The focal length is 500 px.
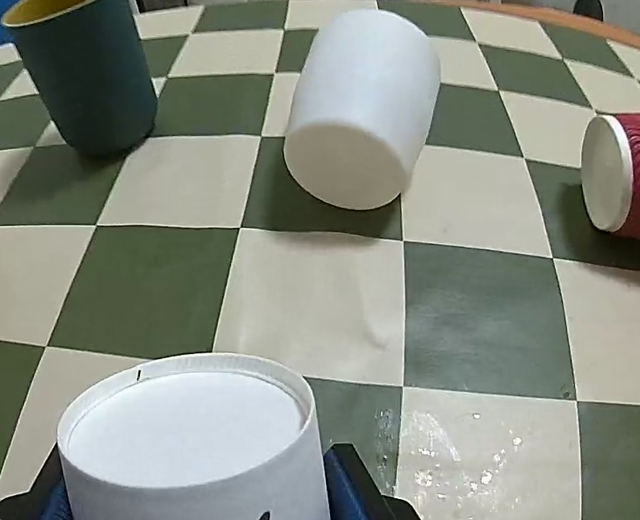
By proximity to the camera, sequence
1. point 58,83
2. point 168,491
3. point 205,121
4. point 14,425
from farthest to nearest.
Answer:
point 205,121
point 58,83
point 14,425
point 168,491

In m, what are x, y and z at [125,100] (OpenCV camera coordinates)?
(-0.102, -0.091, 0.250)

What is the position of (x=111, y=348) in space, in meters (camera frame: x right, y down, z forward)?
(-0.088, 0.037, 0.194)

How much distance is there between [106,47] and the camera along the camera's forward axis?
0.222 meters

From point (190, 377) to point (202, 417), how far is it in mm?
17

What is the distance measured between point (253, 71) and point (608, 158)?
23.0 centimetres

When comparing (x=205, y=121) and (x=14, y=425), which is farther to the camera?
(x=205, y=121)

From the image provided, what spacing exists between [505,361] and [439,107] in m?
0.170

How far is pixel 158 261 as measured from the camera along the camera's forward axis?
223mm

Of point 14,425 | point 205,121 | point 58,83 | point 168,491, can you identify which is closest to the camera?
point 168,491

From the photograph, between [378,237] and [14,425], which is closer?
[14,425]

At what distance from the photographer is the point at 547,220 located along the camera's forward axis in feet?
0.789

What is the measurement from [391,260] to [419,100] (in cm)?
7.6

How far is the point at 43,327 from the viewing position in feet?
0.658

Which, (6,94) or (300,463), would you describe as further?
(6,94)

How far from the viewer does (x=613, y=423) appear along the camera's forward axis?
0.174m

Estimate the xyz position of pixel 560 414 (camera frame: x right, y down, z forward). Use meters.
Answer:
(0.101, 0.057, 0.178)

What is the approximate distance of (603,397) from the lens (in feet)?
0.597

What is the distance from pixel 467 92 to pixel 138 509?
1.025 feet

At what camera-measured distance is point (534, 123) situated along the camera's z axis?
11.50 inches

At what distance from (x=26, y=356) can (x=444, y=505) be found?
18.6 cm

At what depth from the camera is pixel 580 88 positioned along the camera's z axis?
0.325 m

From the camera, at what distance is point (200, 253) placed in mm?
226
